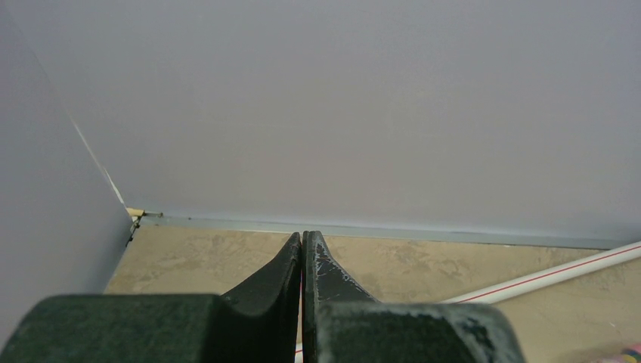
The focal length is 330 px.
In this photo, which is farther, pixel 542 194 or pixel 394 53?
pixel 542 194

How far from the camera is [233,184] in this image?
56.0cm

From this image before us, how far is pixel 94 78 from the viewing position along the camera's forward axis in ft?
1.385

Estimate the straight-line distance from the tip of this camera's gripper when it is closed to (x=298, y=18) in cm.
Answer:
29.7

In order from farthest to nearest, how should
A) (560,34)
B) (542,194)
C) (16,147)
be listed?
(542,194) → (16,147) → (560,34)

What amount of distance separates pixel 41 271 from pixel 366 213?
49.4 cm

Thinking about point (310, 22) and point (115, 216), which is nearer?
point (310, 22)

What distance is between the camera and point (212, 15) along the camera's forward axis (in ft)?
1.178

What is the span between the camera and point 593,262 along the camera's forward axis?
0.568 meters

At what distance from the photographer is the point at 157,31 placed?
37.4 centimetres

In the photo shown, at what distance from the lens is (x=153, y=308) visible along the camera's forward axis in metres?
0.032

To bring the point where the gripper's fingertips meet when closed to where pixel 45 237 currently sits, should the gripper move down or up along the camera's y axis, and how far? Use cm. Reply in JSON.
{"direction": "down", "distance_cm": 4.6}

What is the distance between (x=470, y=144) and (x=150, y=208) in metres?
0.579

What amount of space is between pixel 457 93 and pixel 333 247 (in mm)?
328

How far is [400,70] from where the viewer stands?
0.397m

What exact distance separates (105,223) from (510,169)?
2.245 ft

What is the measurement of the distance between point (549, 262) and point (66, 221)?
80.3cm

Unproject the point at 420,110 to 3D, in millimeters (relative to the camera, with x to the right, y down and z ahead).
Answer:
(129, -100, 438)

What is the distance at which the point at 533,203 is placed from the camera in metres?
0.566

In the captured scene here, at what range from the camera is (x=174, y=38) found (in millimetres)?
380

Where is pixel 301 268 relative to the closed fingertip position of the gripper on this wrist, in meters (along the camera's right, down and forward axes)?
(0.000, 0.001, -0.046)

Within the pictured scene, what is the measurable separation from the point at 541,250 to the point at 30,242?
81.2cm

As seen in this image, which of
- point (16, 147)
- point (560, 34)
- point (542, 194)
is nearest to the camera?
point (560, 34)

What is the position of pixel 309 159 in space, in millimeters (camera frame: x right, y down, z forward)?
(-25, -40, 511)

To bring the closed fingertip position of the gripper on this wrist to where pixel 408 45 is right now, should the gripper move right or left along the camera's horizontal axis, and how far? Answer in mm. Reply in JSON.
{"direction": "right", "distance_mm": 104}

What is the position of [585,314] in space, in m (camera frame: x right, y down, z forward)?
(0.424, 0.211, 0.524)
